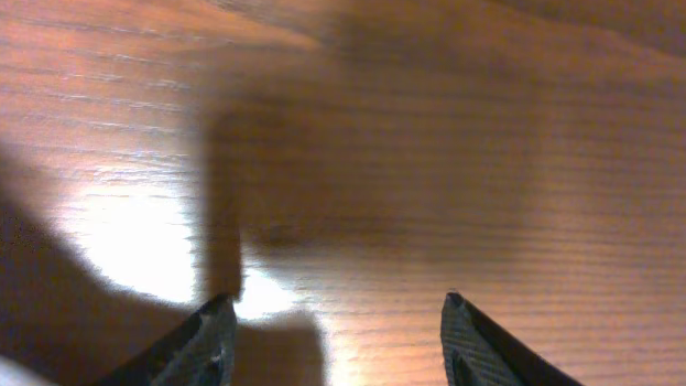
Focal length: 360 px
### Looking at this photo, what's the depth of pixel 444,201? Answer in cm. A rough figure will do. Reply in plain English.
The z-distance from the camera to pixel 444,201 is 11 cm.

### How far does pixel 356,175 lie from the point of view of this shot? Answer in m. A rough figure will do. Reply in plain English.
From the lens, pixel 356,175 is about 0.10 m away.

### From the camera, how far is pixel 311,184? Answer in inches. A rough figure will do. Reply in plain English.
The distance from the camera to pixel 311,184 is 4 in.

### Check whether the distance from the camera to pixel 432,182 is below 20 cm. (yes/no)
Yes

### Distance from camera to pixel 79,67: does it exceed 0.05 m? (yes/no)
Yes

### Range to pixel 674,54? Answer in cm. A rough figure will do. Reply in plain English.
Pixel 674,54 is at a depth of 11 cm.

